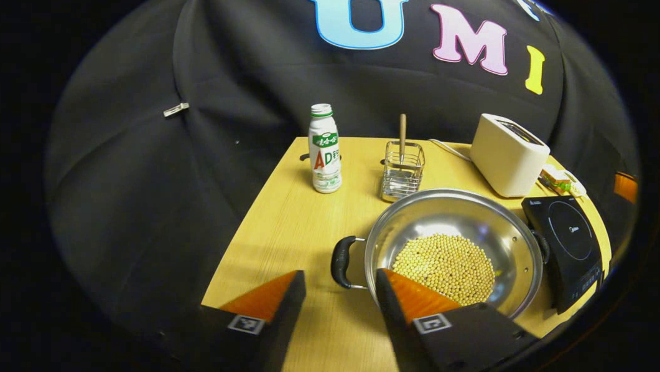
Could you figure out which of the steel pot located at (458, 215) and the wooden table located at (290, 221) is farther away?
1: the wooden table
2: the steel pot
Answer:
1
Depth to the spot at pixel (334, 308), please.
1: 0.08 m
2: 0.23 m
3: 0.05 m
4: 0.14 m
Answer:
2
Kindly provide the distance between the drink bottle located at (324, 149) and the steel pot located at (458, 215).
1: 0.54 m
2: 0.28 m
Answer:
2
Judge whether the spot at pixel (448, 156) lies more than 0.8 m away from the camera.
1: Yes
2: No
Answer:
2
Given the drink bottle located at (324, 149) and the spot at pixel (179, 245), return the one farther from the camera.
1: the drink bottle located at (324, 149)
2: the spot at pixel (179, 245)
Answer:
2
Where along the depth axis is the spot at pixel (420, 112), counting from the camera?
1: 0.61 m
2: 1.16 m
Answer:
1
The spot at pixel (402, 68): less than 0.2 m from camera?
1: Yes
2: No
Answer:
2
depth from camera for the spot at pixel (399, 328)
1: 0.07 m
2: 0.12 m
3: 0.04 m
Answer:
1
